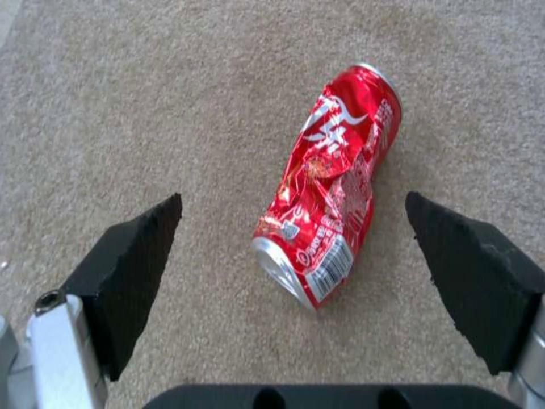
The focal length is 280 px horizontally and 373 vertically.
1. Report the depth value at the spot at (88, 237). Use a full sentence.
The estimated depth of the spot at (88, 237) from the camera is 236 millimeters.
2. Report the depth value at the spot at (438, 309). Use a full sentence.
The estimated depth of the spot at (438, 309) from the camera is 189 millimeters.
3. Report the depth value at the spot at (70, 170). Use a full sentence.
The estimated depth of the spot at (70, 170) from the camera is 256 millimeters.
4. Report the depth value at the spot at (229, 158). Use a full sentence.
The estimated depth of the spot at (229, 158) from the camera is 238 millimeters.
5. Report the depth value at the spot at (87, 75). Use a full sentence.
The estimated depth of the spot at (87, 75) from the camera is 282 millimeters.
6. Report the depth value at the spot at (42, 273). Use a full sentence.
The estimated depth of the spot at (42, 273) from the camera is 233 millimeters.
